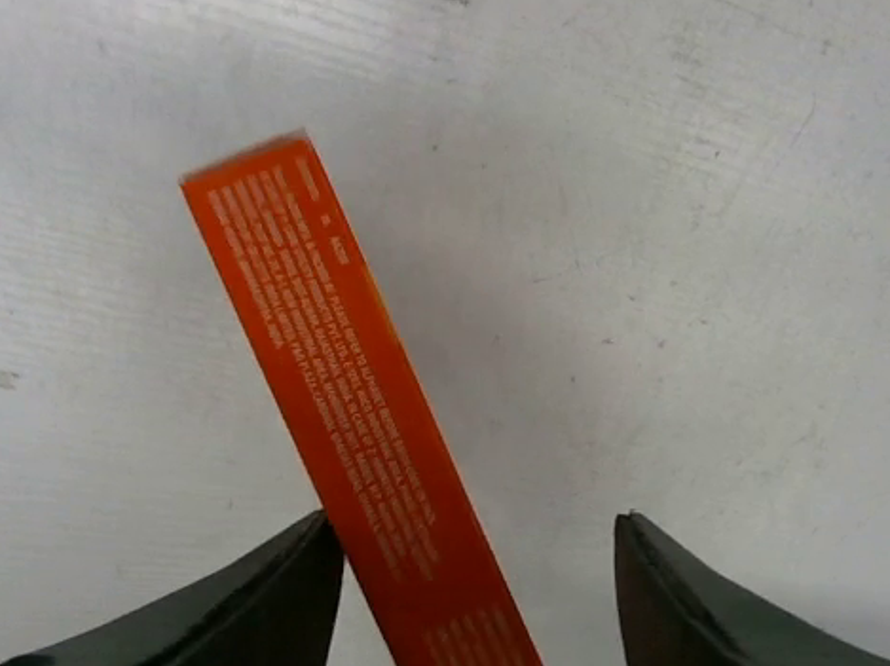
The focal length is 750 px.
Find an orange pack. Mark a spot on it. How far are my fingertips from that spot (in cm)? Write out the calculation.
Where the fingertips would meet: at (481, 523), depth ~ 14.9 cm
Orange pack: at (264, 205), depth ~ 13.0 cm
Forward = object depth - fingertip depth = 13.0 - 14.9 = -1.9 cm
Right of the fingertips ~ -3.7 cm
Down from the fingertips ~ -5.8 cm
Distance = sqrt(forward**2 + right**2 + down**2) = sqrt((-1.9)**2 + (-3.7)**2 + (-5.8)**2) = 7.1 cm
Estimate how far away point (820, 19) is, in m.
0.263
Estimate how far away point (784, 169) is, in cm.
28.4
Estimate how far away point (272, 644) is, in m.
0.100
